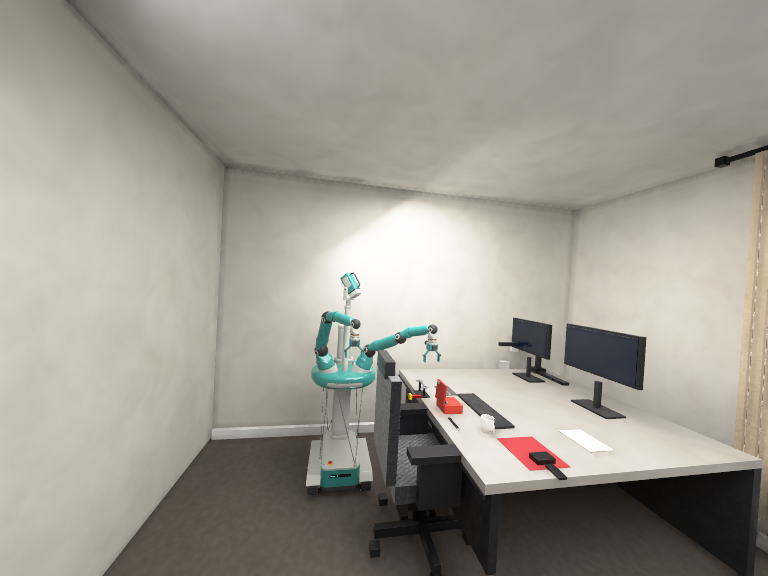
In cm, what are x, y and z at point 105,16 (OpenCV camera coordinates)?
(-118.6, -115.7, 115.3)

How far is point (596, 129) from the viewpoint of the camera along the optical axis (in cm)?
174.6

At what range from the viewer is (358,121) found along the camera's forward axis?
180.3 centimetres

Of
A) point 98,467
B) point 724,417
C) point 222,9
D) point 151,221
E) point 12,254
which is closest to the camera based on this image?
point 12,254

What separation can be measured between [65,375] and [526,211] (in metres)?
4.01

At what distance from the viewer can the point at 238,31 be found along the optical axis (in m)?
1.19

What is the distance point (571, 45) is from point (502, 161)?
1096 mm

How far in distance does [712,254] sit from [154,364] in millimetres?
4214

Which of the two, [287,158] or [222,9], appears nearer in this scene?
[222,9]

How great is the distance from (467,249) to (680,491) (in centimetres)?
250.9

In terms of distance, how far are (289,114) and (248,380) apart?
7.997 ft

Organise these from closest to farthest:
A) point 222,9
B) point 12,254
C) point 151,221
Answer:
point 12,254
point 222,9
point 151,221

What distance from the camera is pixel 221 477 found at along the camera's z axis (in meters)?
2.18

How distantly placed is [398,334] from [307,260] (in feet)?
4.48

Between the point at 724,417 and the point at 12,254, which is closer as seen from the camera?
the point at 12,254

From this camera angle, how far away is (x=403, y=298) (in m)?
3.06

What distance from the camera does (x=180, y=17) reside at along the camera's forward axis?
3.737 ft

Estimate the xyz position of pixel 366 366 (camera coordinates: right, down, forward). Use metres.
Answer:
(-0.143, 0.641, 2.209)

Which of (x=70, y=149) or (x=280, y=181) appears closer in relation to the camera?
(x=70, y=149)

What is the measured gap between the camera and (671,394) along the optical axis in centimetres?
237.2

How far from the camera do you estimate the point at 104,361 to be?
1.38 metres

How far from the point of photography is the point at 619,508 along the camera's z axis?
2.09 metres

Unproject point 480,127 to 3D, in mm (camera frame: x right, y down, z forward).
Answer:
(640, -1064, 1794)
